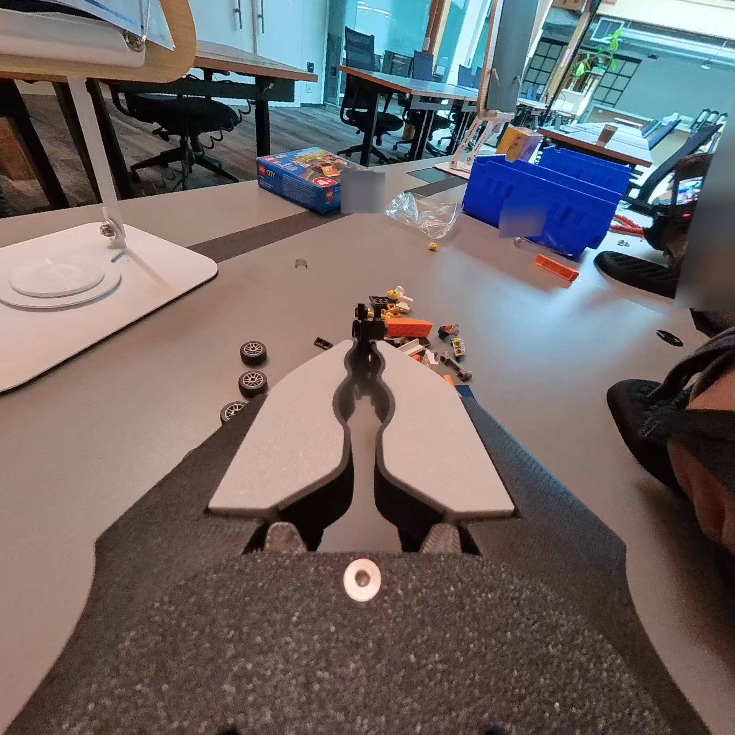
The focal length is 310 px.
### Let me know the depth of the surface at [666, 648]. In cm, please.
Measured from the camera, the surface at [666, 648] is 17.3 cm away.

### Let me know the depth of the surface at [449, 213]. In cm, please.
Measured from the camera, the surface at [449, 213] is 56.5 cm away.

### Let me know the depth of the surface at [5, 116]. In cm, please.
Measured from the camera, the surface at [5, 116] is 99.7 cm away.

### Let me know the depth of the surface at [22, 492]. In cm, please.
Measured from the camera, the surface at [22, 492] is 16.6 cm away.

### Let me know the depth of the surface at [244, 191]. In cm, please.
Measured from the camera, the surface at [244, 191] is 51.2 cm away.

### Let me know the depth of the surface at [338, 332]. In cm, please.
Measured from the camera, the surface at [338, 332] is 30.8 cm away.

